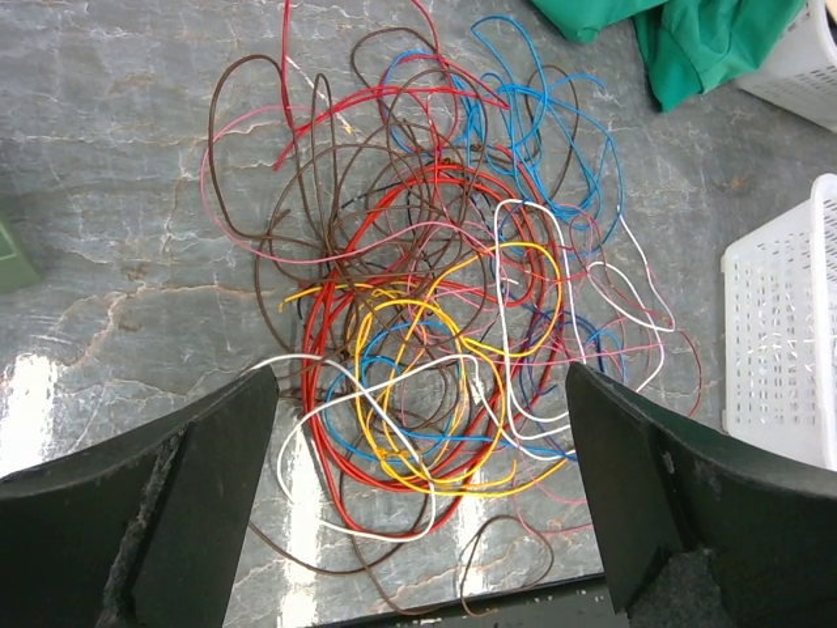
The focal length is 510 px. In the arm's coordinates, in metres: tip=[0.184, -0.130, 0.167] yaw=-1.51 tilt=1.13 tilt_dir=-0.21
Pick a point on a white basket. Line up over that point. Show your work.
White basket: at (780, 268)
Going straight down, the gripper lands at: (282, 393)
Error right in the picture ≈ 0.406 m
Error up in the picture ≈ 0.109 m
Picture right, in the arm's axes = (cos(yaw), sin(yaw)) = (cos(-1.51), sin(-1.51)) = (0.061, -0.998)
Picture up, in the arm's axes = (-sin(yaw), cos(yaw)) = (0.998, 0.061)
Move = error right × picture right + error up × picture up = 0.406 × (0.061, -0.998) + 0.109 × (0.998, 0.061) = (0.134, -0.399) m
Target = tip + move = (0.184, -0.130) + (0.134, -0.399) = (0.318, -0.529) m
Length of the move = √(0.134² + (-0.399)²) = 0.421 m
Already lined up (within 0.02 m)? 0.421 ≥ 0.02, so no
